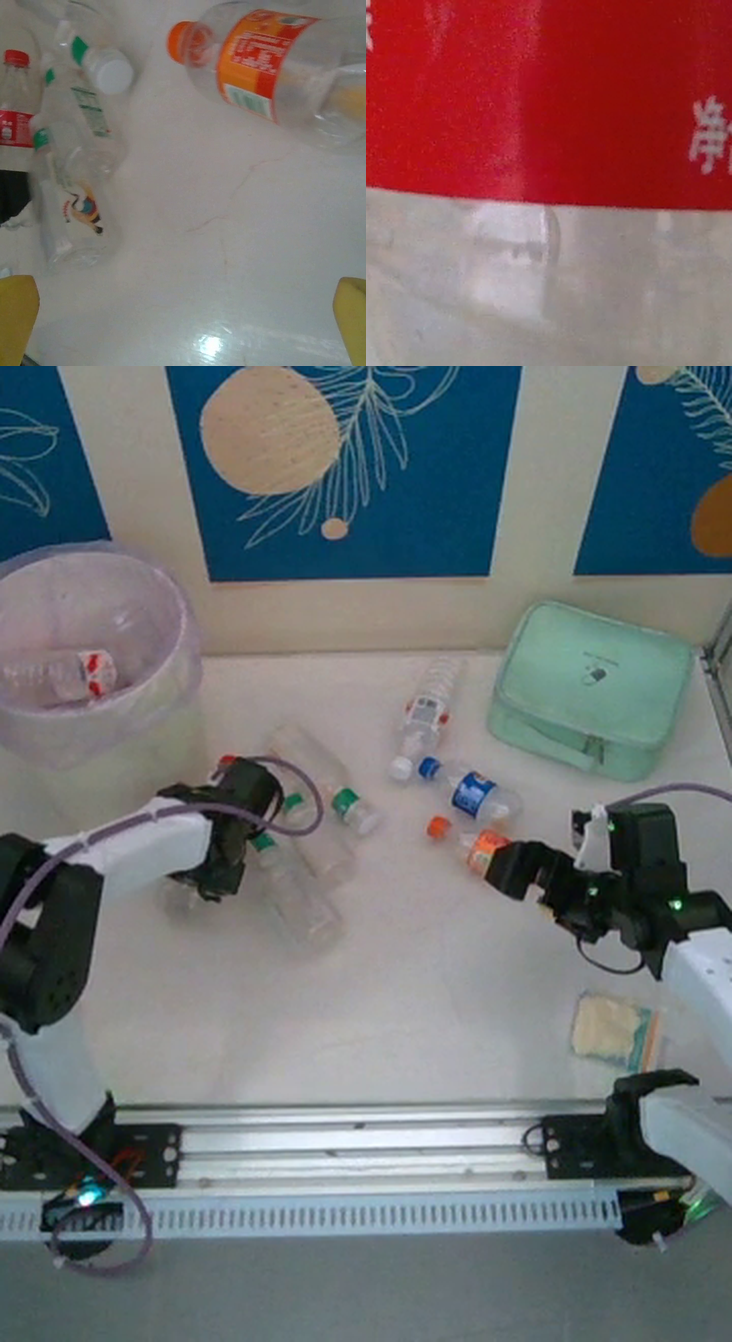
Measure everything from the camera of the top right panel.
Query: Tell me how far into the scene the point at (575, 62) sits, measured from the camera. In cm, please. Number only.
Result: 5.5
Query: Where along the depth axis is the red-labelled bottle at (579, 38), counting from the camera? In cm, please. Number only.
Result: 5.4
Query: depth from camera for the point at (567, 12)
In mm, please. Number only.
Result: 54
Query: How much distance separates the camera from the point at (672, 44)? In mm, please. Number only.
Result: 55
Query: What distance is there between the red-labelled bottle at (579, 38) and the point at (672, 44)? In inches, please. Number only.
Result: 0.3
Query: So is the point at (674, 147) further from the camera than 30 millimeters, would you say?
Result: yes
